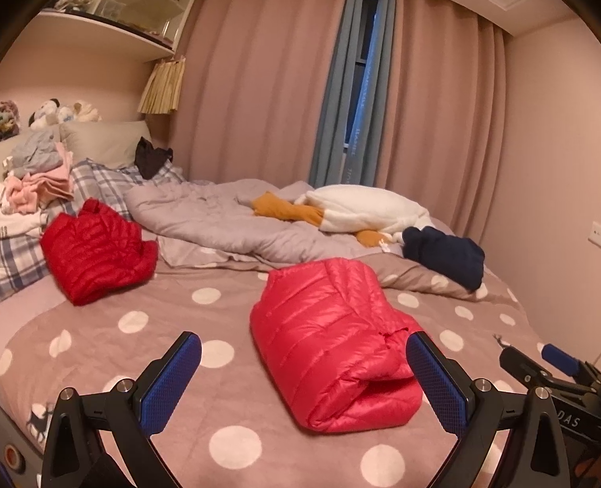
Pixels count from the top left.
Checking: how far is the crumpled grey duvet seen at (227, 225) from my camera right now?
Depth: 82.9 centimetres.
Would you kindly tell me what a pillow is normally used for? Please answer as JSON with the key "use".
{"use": "supporting the head while resting or sleeping"}
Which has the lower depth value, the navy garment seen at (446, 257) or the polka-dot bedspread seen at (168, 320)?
Pretty sure it's the polka-dot bedspread.
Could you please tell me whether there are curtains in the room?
Yes, there are.
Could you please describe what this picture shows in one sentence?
A robot gripper's jaws are in front of a bed with a polka-dot cover, on which lie two folded red quilted items, a rumpled grey duvet and other clothes, with pink and blue curtains behind.
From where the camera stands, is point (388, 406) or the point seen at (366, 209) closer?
Point (388, 406) is nearer the lens.
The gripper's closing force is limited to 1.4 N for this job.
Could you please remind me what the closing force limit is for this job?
The closing force limit is 1.4 N.
